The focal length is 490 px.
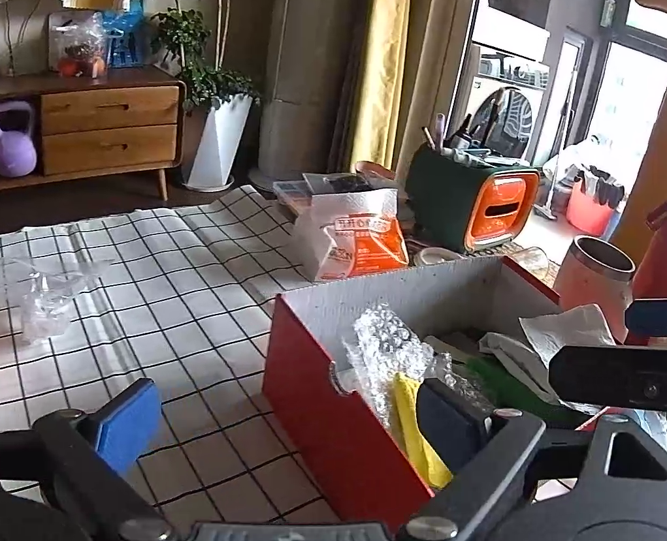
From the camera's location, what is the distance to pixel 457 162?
2.174 ft

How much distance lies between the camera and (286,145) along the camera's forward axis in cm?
188.8

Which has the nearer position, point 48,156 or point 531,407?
point 531,407

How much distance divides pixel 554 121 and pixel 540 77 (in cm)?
51.3

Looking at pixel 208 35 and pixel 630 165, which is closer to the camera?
pixel 208 35

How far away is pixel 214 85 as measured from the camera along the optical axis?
1.624 m

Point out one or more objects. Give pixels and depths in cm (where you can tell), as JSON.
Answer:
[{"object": "checked cloth", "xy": [177, 292], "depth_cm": 51.1}, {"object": "red box", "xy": [327, 409], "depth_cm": 31.9}, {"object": "green-orange caddy", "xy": [477, 207], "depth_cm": 65.8}, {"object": "pink tumbler", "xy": [598, 278], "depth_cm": 47.6}, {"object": "clear plastic bag", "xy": [46, 295]}, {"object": "orange-white packet", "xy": [360, 239], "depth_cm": 56.3}]

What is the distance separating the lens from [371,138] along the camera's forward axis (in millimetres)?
1761

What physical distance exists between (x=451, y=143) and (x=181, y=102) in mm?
1170

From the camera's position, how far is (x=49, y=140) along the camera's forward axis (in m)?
1.365

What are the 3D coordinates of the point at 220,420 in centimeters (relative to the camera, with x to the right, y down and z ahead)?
(-9.0, 12.3, 37.8)

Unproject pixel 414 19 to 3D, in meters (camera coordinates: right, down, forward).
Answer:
(0.313, -0.916, 1.612)

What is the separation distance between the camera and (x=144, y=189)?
1.736 m

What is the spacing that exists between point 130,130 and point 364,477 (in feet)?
5.073

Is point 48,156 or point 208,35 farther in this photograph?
point 208,35

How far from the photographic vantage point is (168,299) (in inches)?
19.57

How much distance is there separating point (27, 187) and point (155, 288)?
1470 millimetres

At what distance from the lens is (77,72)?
1.430 metres
